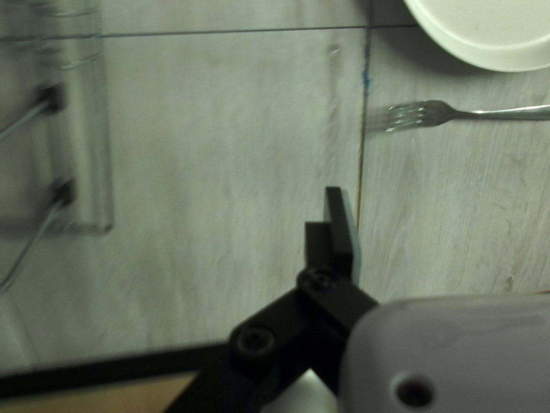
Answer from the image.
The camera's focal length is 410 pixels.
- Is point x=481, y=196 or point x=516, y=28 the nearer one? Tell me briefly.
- Going with point x=516, y=28.
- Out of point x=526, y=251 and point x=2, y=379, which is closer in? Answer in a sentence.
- It's point x=2, y=379.
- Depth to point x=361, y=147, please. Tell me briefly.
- 12 in, roughly.
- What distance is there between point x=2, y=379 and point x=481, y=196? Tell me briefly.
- About 17 in.
